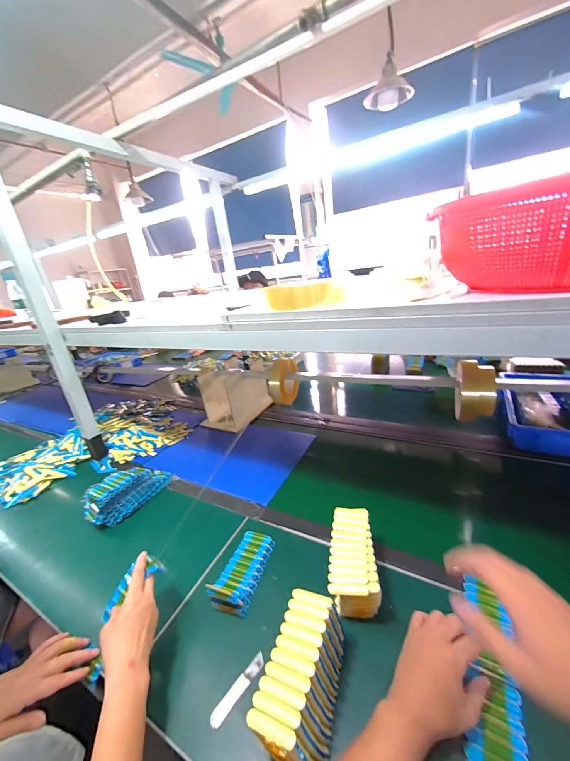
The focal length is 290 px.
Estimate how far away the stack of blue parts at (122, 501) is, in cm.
81.2
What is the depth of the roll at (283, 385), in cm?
109.5
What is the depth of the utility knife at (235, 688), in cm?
43.2
